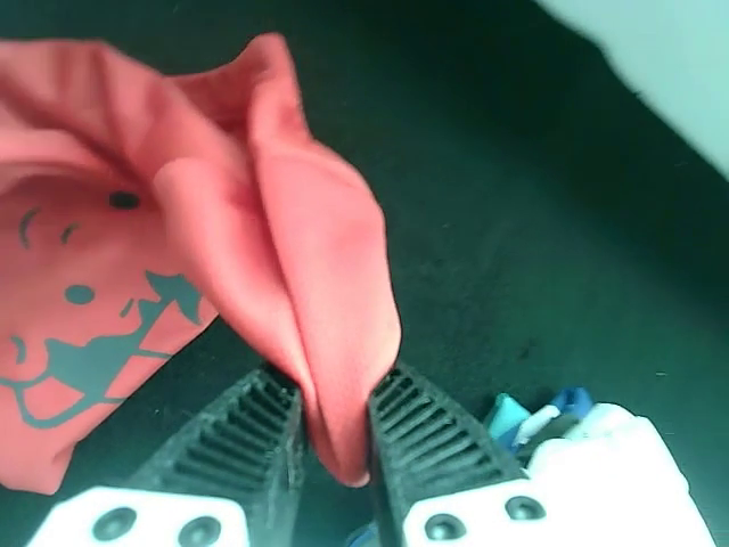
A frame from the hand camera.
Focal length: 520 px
In camera coordinates, point <297, 35> has a depth of 285 millimeters.
The distance from the camera to point <586, 287> is 334 millimeters.
The estimated depth of point <278, 317> from the camera is 112 millimeters.
From where the picture was taken, point <606, 271> is about 341 millimeters away.
Point <113, 506> appears at a camera distance of 73 millimeters.
The range from the camera to point <422, 368> is 289 millimeters.
In this image, the depth of point <50, 220> is roughly 212 millimeters.
